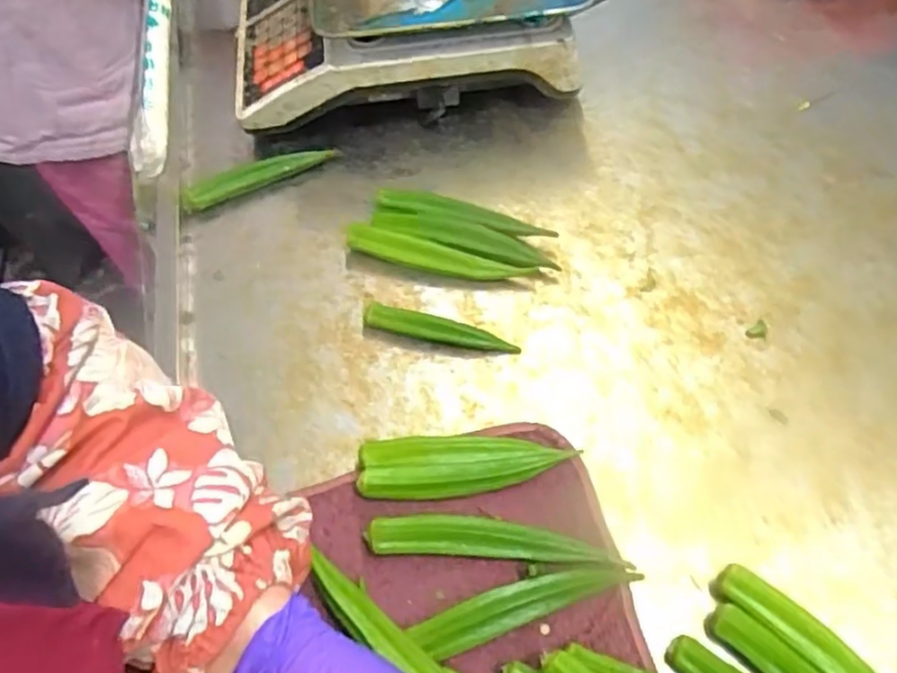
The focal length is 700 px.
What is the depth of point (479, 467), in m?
0.461
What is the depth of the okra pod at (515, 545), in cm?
44.7
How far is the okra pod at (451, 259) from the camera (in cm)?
56.6
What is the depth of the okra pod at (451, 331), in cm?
53.9
